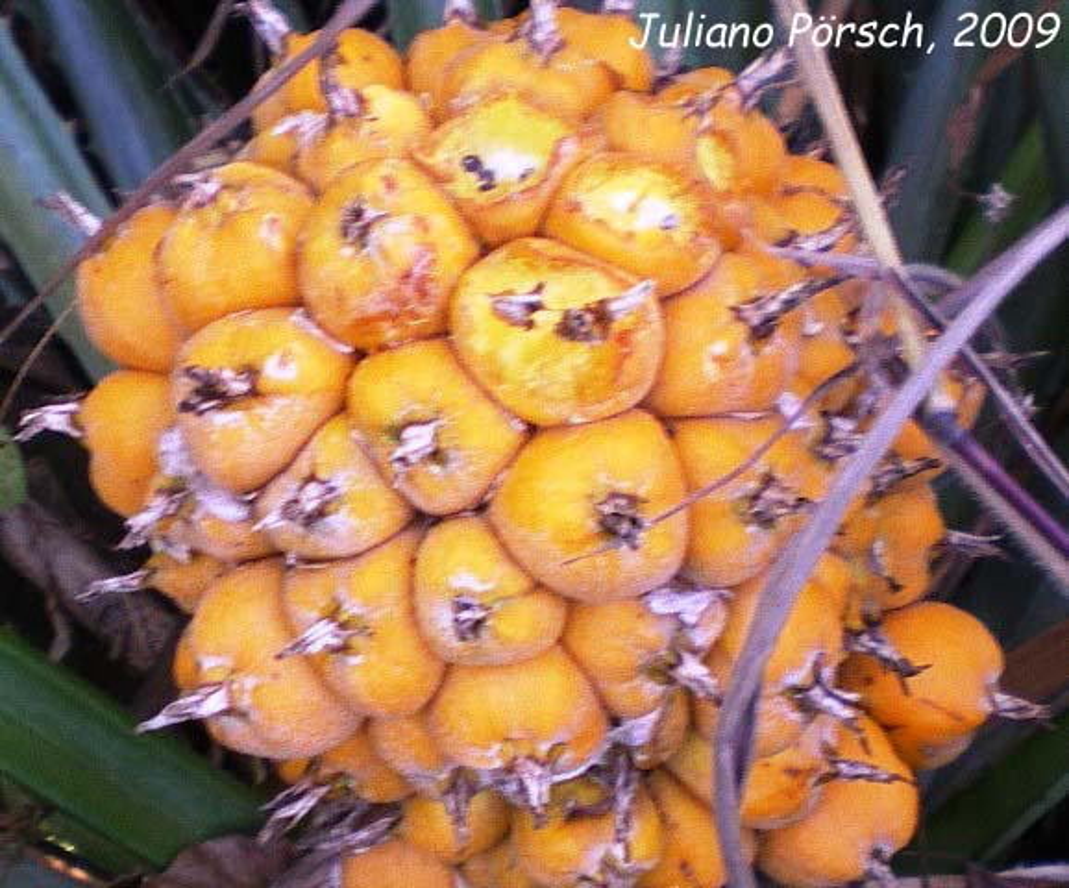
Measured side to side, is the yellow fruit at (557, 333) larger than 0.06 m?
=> No
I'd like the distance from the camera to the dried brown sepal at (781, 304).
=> 9.5 in
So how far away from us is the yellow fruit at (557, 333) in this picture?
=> 9.1 in
